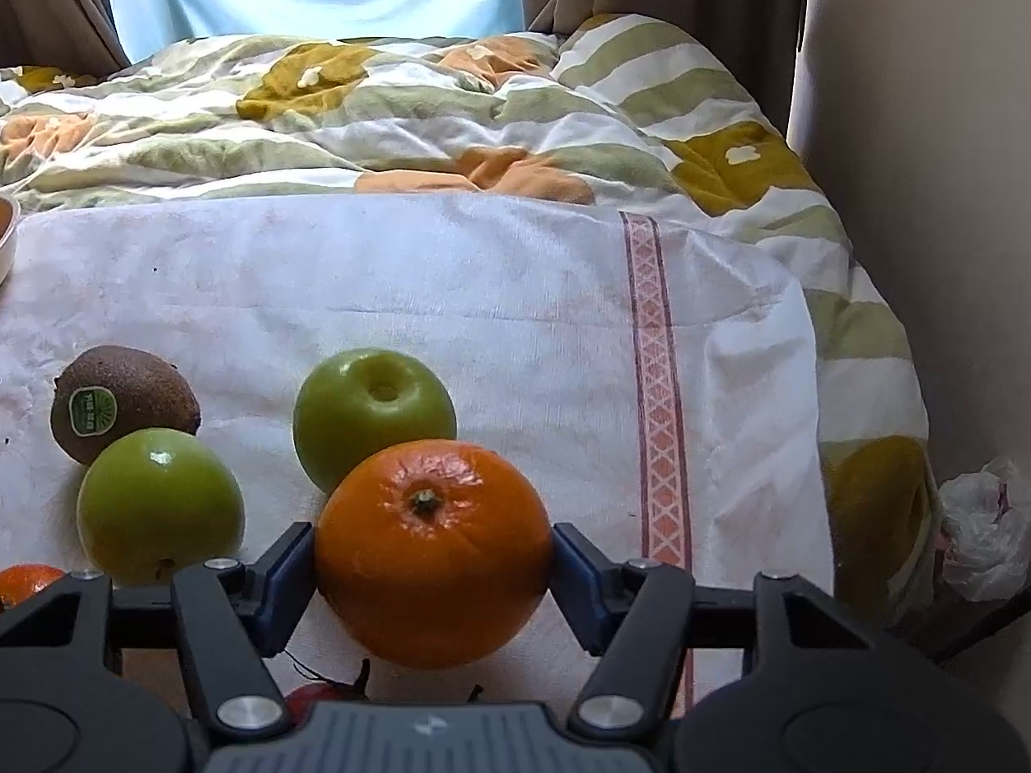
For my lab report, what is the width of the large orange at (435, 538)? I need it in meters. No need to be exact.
0.05 meters

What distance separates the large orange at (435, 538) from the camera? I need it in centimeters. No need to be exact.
12 centimeters

